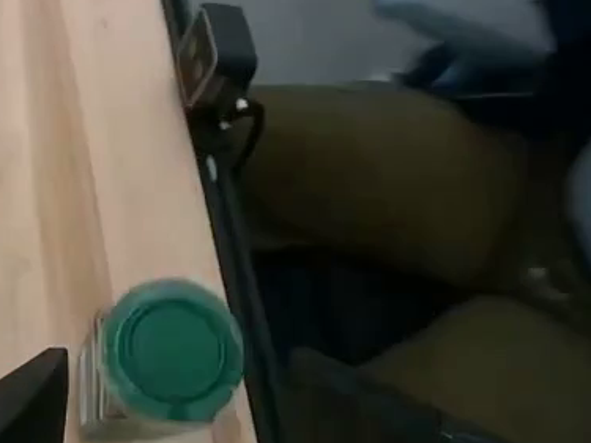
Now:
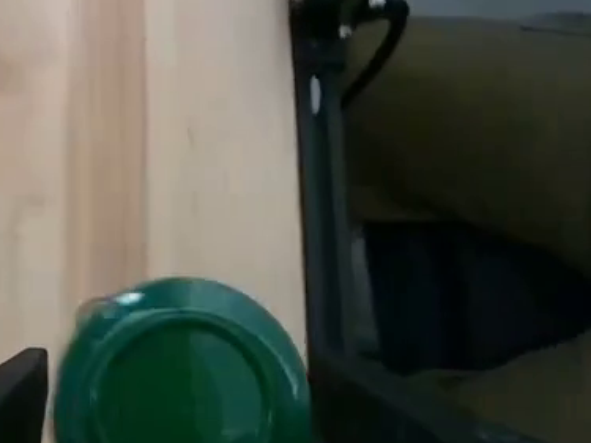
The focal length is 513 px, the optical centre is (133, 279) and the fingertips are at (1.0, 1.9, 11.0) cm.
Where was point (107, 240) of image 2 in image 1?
[79, 286]
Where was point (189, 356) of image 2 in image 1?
[171, 323]
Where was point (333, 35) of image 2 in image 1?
[217, 128]
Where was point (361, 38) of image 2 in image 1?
[237, 128]
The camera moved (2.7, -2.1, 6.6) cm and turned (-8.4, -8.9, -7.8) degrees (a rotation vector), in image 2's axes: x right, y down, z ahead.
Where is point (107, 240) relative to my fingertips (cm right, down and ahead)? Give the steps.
Same point in image 1: (79, 286)
Lens distortion: small
Without the rotation = (79, 286) rotated by (8.4, 8.9, 7.8) degrees = (163, 209)
Shift in x = 163 − 107 = 56 px
Pixels from centre = 163 − 133 = 30 px
Depth = (focal length × move right − pixels from centre × move ahead) / shift = (513 × 2.7 − 30 × 6.6) / 56 = (1385.1 − 198) / 56 = 1187.1 / 56 = 21.2 cm
Right of the camera = (x − centre x) × depth / focal length = (107 − 133) × 21.2 / 513 = -1.1 cm
Down from the camera = (y − centre y) × depth / focal length = (240 − 279) × 21.2 / 513 = -1.6 cm
Offset = (right, down, depth) − fingertips = (-1.1, -1.6, 21.2) − (1.0, 1.9, 11.0) = (-2.1, -3.5, 10.2) cm
Between the fingers? no
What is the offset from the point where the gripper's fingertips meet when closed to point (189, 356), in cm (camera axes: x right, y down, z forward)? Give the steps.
Same point in image 1: (171, 323)
Lens distortion: small
Without the rotation = (171, 323) rotated by (8.4, 8.9, 7.8) degrees = (251, 258)
Shift in y = 258 − 356 = -98 px
Pixels from centre = 258 − 279 = -21 px
Depth = (focal length × move down − pixels from centre × move ahead) / shift = (513 × (-2.1) − (-21) × 6.6) / (-98) = (-1077.3 − (-138.6)) / (-98) = -938.7 / (-98) = 9.6 cm
Right of the camera = (x − centre x) × depth / focal length = (189 − 133) × 9.6 / 513 = 1.0 cm
Down from the camera = (y − centre y) × depth / focal length = (356 − 279) × 9.6 / 513 = 1.4 cm
Offset = (right, down, depth) − fingertips = (1.0, 1.4, 9.6) − (1.0, 1.9, 11.0) = (0.0, -0.5, -1.4) cm
Between the fingers? yes
